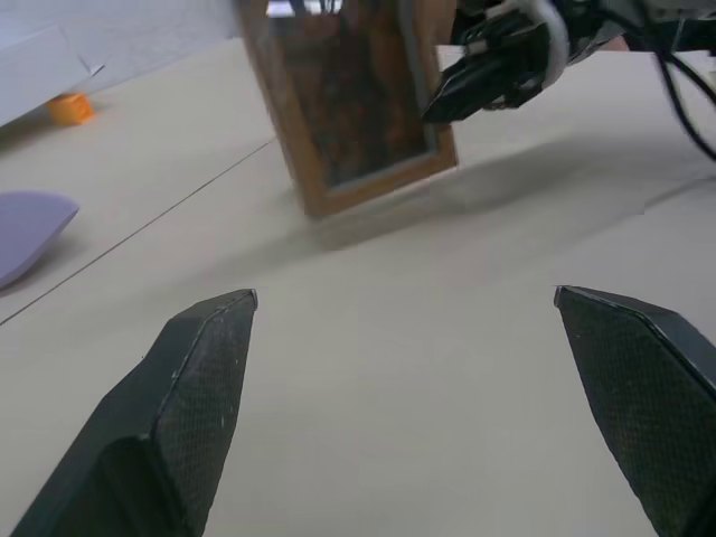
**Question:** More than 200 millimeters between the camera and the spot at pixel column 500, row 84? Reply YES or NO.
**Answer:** YES.

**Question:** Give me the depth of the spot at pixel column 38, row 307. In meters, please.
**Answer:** 0.284 meters.

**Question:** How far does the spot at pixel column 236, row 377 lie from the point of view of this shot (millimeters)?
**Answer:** 88 millimeters.

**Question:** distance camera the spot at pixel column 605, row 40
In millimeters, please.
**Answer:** 274 millimeters.

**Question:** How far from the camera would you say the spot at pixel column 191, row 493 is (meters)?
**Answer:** 0.065 meters.

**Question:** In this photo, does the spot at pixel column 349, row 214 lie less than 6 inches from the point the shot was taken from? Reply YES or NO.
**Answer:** NO.

